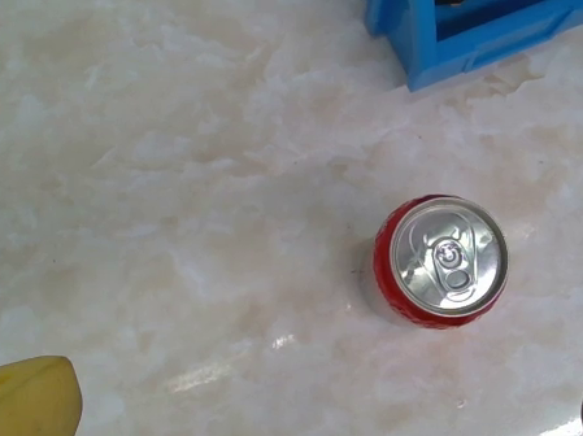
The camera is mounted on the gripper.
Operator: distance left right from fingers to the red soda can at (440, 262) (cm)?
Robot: right by 4.9
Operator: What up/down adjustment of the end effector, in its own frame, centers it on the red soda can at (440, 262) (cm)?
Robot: down by 5.4
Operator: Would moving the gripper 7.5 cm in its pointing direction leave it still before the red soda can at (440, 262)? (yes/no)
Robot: yes
